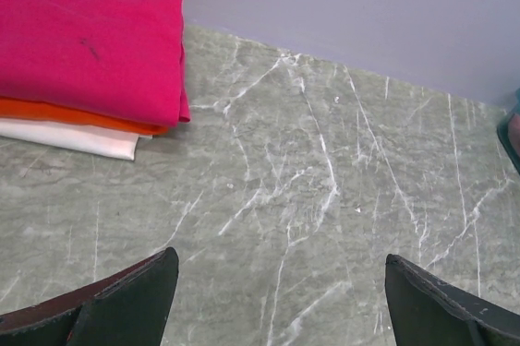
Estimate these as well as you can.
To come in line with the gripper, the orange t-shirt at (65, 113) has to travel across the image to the right.
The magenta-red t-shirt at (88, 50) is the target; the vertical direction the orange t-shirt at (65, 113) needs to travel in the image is up.
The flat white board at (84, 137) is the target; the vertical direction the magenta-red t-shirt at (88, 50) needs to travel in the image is down.
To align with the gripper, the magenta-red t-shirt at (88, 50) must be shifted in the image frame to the right.
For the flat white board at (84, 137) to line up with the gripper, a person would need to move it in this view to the right.
